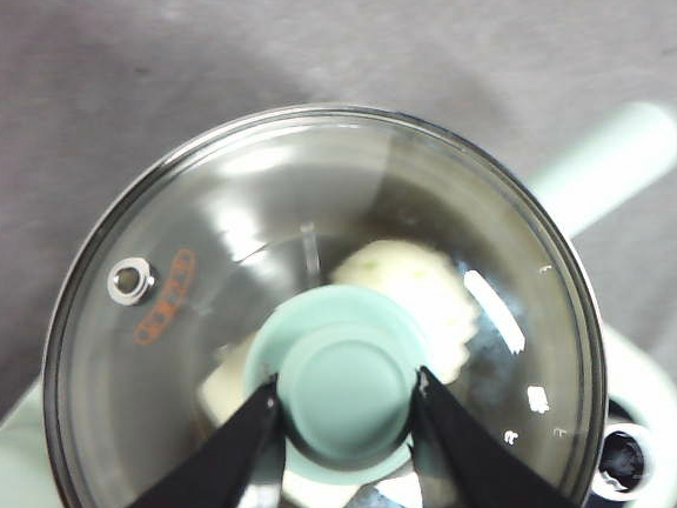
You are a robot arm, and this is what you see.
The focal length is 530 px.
How much is the distance from pixel (x=486, y=328) to pixel (x=395, y=246)? Answer in centimeters. ~4 centimeters
the depth at pixel (x=276, y=4)? Answer in centimeters. ~32 centimeters
what's the real distance pixel (x=276, y=4) to pixel (x=257, y=104)
Answer in centimeters. ~6 centimeters
Is pixel (x=257, y=104) in front of pixel (x=395, y=246), as seen from the camera? Return a boolean. False
